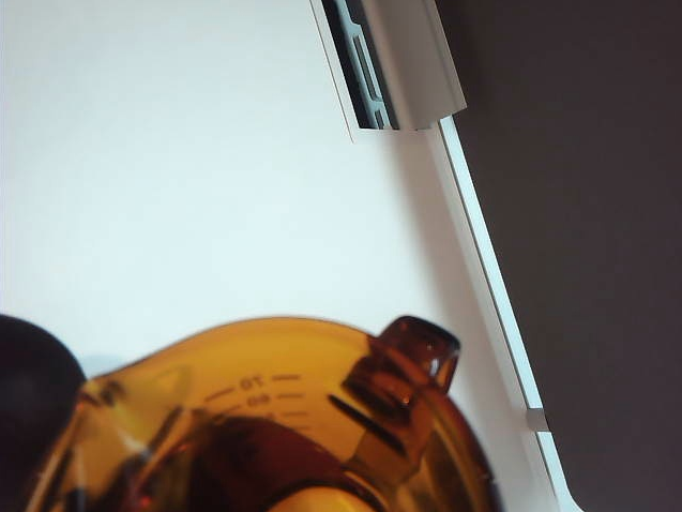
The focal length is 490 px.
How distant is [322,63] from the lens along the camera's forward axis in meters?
0.400

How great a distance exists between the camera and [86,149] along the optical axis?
246mm

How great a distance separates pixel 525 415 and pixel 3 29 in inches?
20.52

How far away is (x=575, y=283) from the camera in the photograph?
43.6 cm

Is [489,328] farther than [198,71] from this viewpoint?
Yes

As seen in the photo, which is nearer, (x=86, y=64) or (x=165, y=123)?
(x=86, y=64)

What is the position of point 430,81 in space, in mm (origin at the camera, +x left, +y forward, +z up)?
(-85, 460, 165)

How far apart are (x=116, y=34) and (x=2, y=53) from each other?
0.204 ft

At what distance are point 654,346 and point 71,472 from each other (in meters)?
0.453

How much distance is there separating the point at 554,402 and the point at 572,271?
0.132 m

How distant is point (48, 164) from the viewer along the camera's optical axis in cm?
23.1

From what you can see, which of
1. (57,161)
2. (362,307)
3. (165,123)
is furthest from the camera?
(362,307)

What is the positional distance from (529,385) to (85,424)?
0.516 meters

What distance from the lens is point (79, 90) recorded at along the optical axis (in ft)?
0.821

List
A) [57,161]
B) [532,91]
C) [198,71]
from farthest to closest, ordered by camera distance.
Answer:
[532,91]
[198,71]
[57,161]

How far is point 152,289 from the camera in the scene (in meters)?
0.253

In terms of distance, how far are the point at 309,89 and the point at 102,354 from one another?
0.813ft

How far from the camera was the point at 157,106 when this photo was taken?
281mm

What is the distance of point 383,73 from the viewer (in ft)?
1.524

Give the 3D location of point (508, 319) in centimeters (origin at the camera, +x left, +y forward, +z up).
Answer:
(-17.8, 51.8, -6.8)

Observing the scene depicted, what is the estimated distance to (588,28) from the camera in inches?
15.48

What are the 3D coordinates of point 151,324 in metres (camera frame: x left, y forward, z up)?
(0.096, 0.248, -0.034)
